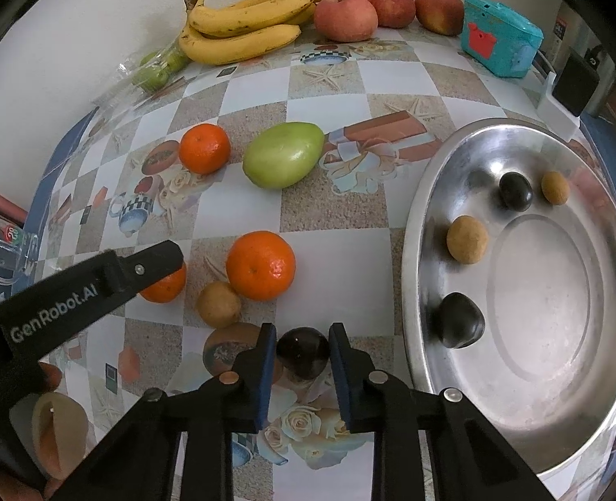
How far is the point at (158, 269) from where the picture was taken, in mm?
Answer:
114 millimetres
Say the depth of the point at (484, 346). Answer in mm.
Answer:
110 millimetres
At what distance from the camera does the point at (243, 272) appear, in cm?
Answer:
12.1 centimetres
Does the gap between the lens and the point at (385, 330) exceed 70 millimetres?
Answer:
yes
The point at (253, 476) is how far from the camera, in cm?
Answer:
10.9 centimetres
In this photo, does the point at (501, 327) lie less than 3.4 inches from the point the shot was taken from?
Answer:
no
